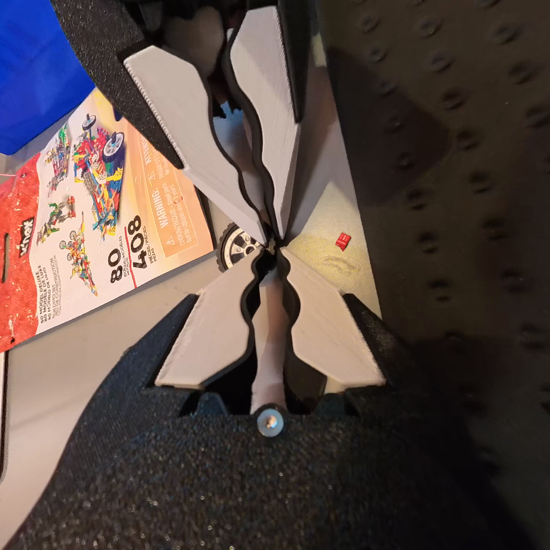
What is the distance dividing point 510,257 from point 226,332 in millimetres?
116

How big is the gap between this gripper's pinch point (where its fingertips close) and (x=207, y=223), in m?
0.064

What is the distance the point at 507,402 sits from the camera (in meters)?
0.089

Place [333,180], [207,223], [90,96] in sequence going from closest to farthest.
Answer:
[333,180] → [207,223] → [90,96]

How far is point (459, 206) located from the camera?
103mm

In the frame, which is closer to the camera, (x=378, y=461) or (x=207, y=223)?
(x=378, y=461)

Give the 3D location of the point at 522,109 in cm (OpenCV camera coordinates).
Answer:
(10.5, -7.0, 9.8)

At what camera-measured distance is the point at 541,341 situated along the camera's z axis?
0.285ft

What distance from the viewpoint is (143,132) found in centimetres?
9.9

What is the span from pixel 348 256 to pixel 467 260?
0.056m

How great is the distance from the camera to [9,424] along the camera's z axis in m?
0.264

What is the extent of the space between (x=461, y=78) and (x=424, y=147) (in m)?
0.034

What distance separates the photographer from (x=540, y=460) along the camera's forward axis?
0.273 ft

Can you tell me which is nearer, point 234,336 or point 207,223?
point 234,336

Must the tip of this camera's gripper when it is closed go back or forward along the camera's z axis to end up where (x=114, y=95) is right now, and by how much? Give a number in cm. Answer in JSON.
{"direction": "back", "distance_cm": 6.1}

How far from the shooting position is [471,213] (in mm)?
101

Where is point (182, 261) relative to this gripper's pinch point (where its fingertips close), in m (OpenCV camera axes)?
(-0.073, 0.005, 0.030)

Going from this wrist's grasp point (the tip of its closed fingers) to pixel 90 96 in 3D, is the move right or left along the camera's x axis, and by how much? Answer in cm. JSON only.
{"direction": "left", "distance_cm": 20.7}

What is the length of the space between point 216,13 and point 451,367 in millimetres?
180

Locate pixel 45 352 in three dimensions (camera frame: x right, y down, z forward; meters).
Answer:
(-0.253, 0.085, 0.254)

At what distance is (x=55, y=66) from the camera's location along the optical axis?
0.243m

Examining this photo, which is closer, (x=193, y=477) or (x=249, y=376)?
(x=193, y=477)

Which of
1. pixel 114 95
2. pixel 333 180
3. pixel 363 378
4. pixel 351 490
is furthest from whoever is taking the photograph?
pixel 333 180

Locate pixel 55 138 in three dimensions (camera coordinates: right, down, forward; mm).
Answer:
(-276, -172, 290)

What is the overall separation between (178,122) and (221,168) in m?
0.025

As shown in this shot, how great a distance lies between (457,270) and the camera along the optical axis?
101 mm
